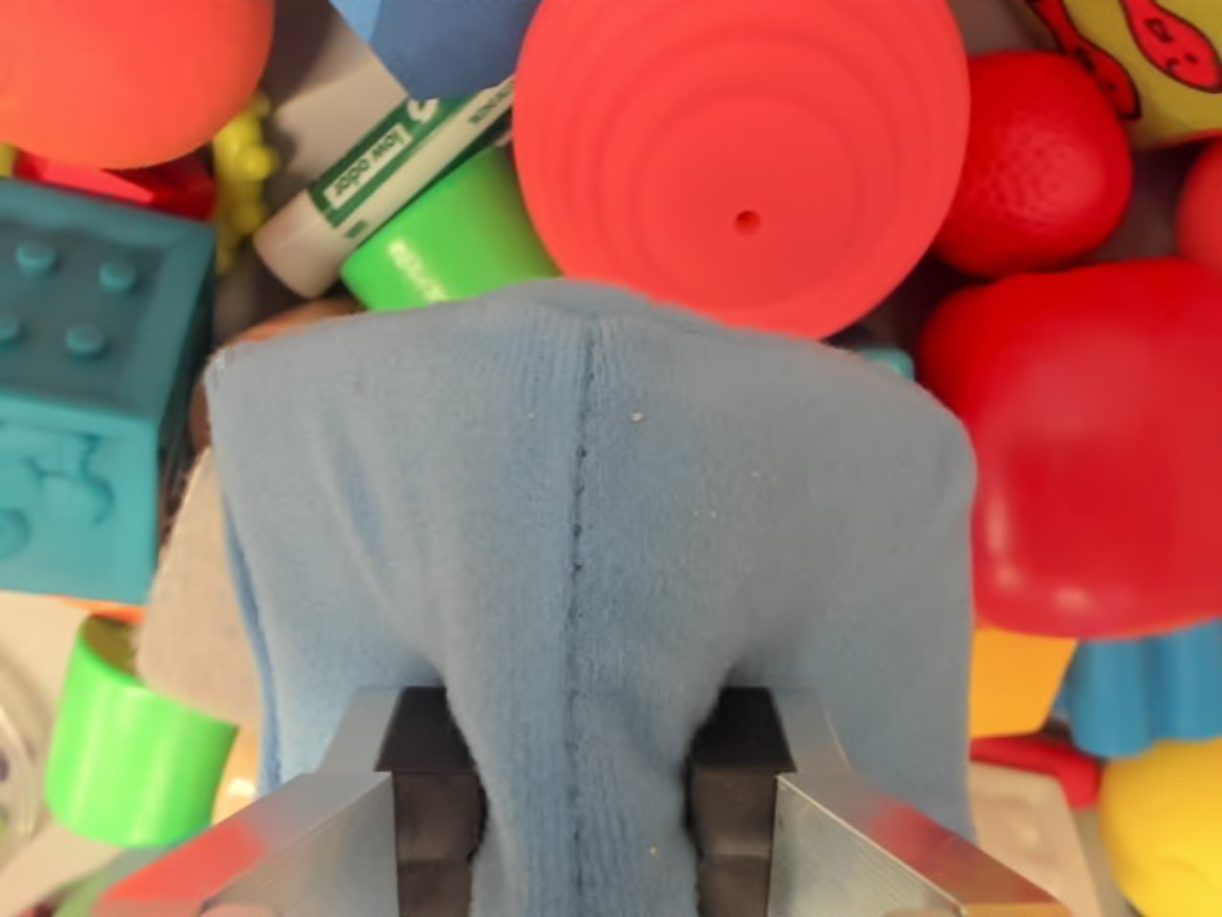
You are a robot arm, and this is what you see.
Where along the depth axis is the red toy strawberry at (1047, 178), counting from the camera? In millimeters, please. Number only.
176
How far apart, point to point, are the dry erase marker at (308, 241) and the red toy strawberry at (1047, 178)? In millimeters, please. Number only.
147
